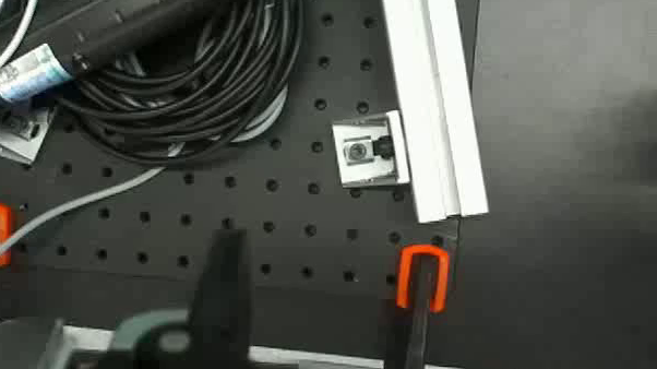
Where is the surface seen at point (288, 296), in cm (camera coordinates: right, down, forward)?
(-3.1, 8.9, 63.7)

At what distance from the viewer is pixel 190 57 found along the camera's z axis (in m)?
0.60

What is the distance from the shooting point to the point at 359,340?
2.084 feet

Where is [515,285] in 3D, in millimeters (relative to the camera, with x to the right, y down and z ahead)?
(147, 79, 625)

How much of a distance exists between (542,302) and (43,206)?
0.40 metres

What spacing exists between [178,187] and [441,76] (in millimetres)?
228

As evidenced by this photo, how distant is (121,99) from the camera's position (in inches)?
22.93

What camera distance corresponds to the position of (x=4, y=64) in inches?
20.82

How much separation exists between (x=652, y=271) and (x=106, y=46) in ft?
1.43

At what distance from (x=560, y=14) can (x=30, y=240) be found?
1.491 feet

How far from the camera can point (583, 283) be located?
0.62m

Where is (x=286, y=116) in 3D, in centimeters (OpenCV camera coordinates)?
(-3.3, -5.3, 62.4)

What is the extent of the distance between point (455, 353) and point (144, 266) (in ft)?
0.84

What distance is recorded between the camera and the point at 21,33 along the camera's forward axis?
518mm

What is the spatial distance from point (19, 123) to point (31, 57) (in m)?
0.12

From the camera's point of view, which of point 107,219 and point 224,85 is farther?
point 107,219

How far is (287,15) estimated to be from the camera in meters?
0.56

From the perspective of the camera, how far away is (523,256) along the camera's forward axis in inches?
24.54

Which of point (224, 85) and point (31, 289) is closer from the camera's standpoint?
point (224, 85)

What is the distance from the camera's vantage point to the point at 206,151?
597 mm
